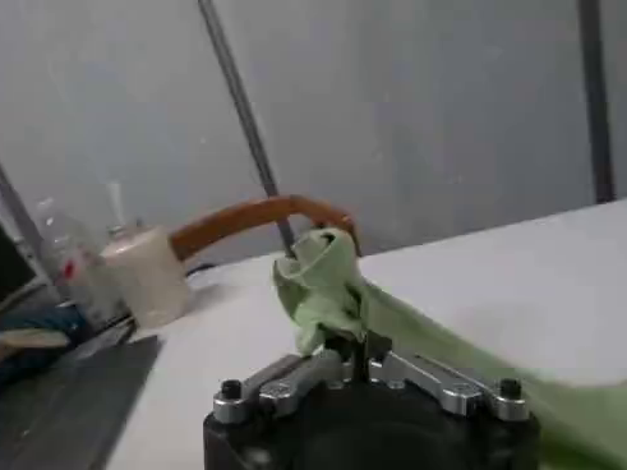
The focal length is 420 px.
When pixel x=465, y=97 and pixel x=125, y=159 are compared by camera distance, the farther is pixel x=125, y=159.
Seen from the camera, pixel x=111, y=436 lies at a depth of 0.43 metres.
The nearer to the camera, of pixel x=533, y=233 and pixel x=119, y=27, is pixel x=533, y=233.
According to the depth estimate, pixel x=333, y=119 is 1.62 metres from the camera.
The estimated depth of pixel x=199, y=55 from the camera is 1.63 metres.
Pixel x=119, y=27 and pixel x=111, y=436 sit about 1.66 metres from each other.
